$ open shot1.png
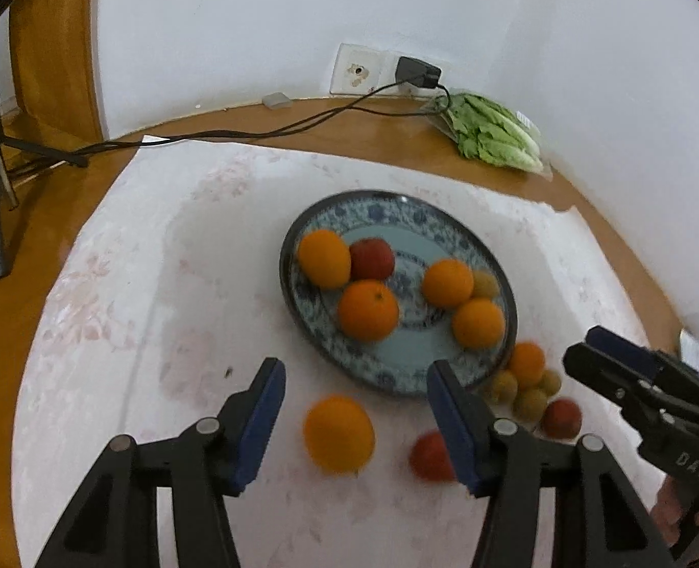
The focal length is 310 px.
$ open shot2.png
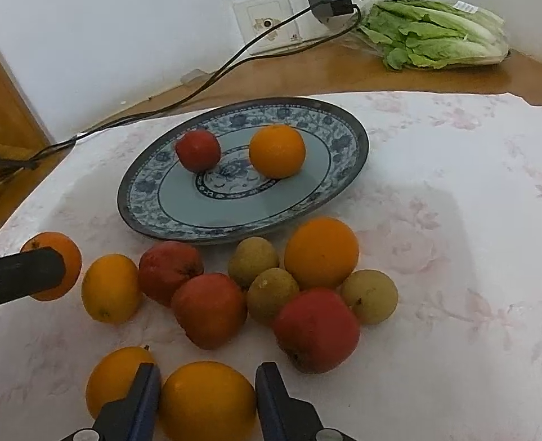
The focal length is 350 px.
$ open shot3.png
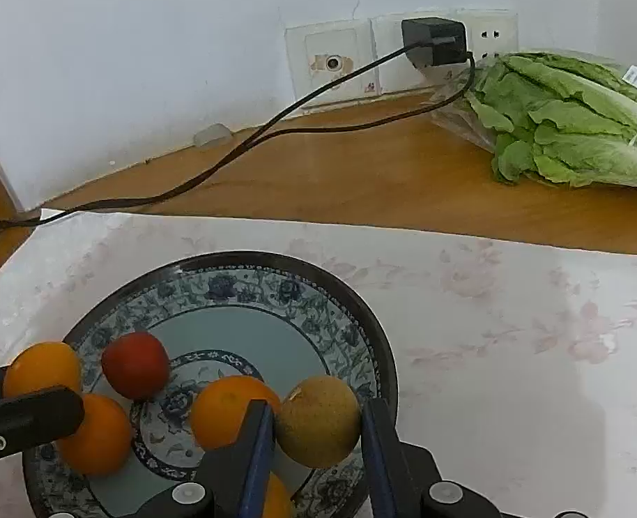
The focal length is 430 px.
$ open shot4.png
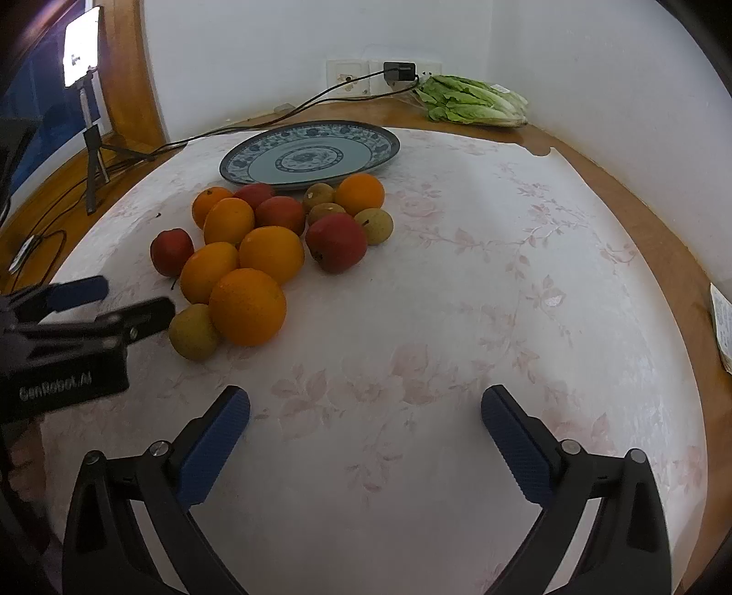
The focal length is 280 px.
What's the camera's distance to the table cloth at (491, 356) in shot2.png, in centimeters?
11.8 centimeters
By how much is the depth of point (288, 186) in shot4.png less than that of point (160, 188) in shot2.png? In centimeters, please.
5.3 centimeters
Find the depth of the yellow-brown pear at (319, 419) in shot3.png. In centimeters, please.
11.0 centimeters
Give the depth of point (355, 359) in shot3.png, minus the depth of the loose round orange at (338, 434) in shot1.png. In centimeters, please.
5.1 centimeters
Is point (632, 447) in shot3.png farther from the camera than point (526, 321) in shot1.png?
nope
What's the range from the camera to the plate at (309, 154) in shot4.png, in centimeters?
25.5 centimeters
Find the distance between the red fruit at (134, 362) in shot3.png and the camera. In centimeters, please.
17.1 centimeters
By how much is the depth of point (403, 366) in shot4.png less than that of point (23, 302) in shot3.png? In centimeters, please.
14.1 centimeters
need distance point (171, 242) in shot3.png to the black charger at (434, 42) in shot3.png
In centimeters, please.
27.6 centimeters
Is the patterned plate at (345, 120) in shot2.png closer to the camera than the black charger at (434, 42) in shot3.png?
yep
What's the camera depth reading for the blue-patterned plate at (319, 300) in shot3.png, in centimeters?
20.5 centimeters
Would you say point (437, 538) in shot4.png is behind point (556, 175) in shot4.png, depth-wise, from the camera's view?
nope
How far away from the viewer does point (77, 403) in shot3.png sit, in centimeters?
13.2 centimeters
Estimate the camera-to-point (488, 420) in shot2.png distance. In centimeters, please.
9.9 centimeters
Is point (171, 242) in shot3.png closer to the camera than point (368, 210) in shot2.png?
nope
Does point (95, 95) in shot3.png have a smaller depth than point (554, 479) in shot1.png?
nope
